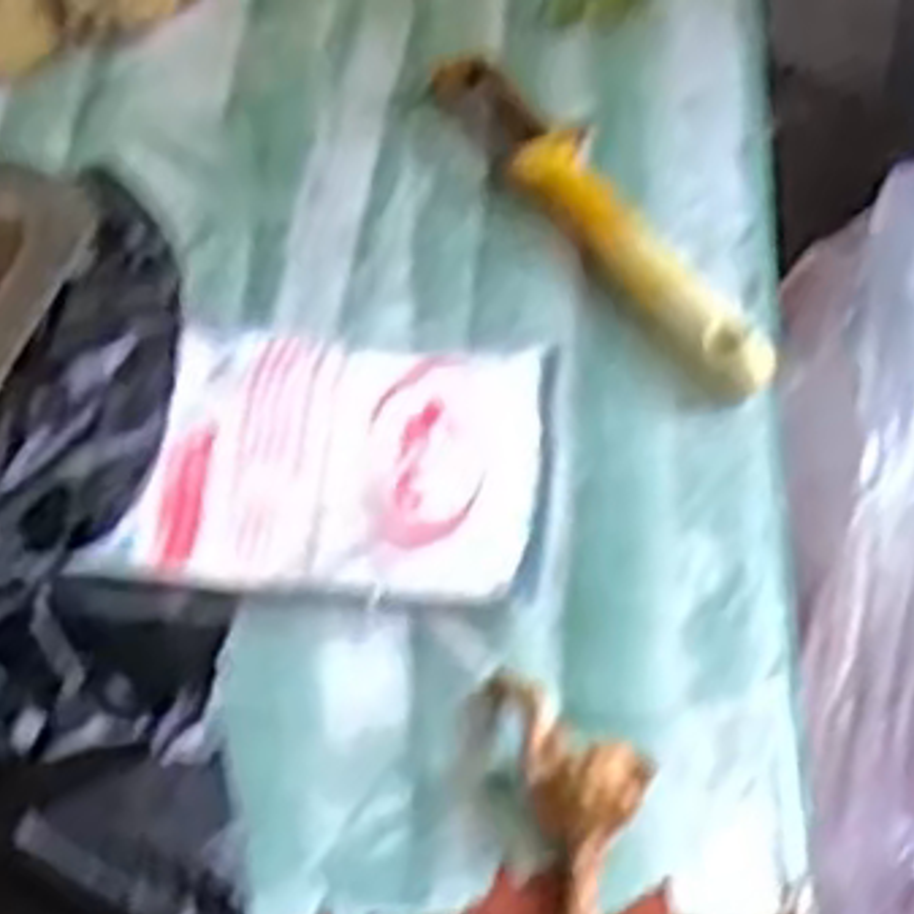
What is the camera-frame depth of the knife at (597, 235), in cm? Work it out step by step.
Opposite edges: (454, 58), (763, 390)
True size parallel to the image plane ≈ 14.0 cm
Apparent size = √((763 − 454)² + (390 − 58)²) = 454 px
Focal length ≈ 1690 px
Distance from the camera = focal length × true size ÷ apparent size = 1690 × 14.0 ÷ 454 = 52.1 cm
